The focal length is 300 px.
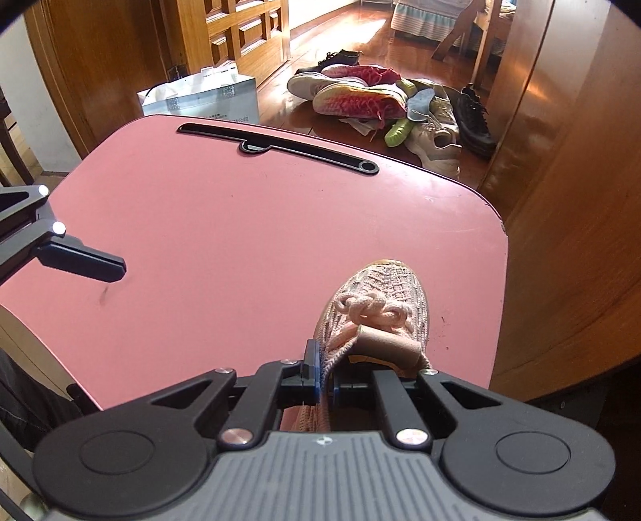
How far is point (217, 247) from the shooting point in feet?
0.808

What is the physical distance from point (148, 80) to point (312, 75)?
0.525m

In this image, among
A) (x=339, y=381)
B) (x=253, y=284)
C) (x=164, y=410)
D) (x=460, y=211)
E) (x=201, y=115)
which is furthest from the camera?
(x=201, y=115)

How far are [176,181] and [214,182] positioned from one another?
5.0 centimetres

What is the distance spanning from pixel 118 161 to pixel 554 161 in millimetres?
542

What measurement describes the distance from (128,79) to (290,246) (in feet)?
1.954

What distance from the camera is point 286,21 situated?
3.170 feet

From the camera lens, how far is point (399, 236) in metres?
0.256

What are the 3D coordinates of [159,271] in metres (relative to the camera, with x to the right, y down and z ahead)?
(-0.143, -0.005, 0.233)

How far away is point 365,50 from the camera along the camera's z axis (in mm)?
1348

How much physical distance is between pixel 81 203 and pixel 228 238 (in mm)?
245

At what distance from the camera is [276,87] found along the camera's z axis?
98.2 cm

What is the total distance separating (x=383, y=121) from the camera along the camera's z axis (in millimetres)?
751

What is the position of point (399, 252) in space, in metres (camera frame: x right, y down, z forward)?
(0.064, -0.021, 0.247)

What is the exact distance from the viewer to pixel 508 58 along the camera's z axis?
2.021 ft

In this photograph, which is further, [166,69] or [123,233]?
[166,69]

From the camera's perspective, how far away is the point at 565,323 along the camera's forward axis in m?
0.181

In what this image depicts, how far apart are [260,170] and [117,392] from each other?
0.254m

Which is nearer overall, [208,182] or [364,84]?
[208,182]

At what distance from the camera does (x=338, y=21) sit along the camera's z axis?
71.29 inches

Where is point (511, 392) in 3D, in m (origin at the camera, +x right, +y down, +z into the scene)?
(0.183, 0.112, 0.233)

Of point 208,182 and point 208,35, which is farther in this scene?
point 208,35

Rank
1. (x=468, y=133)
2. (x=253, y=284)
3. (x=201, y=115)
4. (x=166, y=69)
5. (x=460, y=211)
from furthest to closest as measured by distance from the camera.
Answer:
(x=468, y=133)
(x=166, y=69)
(x=201, y=115)
(x=460, y=211)
(x=253, y=284)
